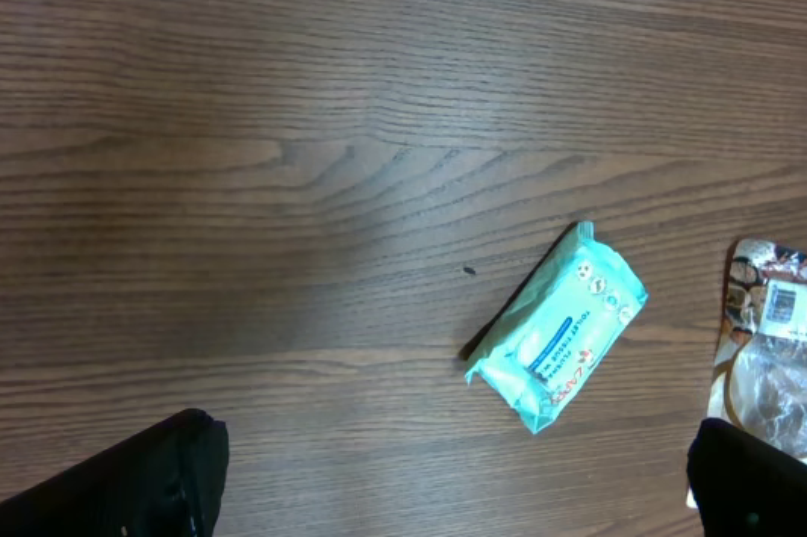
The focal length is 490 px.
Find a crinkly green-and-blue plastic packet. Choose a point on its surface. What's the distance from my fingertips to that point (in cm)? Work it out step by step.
Where the fingertips would meet: pixel (447, 439), depth: about 9.5 cm
Crinkly green-and-blue plastic packet: pixel (553, 333), depth: about 31.0 cm
Forward = object depth - fingertip depth = 31.0 - 9.5 = 21.5 cm
Right of the fingertips: about 6.4 cm
Down from the fingertips: about 0.9 cm
Straight-line distance = sqrt(forward^2 + right^2 + down^2) = sqrt(21.5^2 + 6.4^2 + 0.9^2) = 22.5 cm
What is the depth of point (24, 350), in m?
0.26
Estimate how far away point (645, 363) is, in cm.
36.7
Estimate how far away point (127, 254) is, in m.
0.26
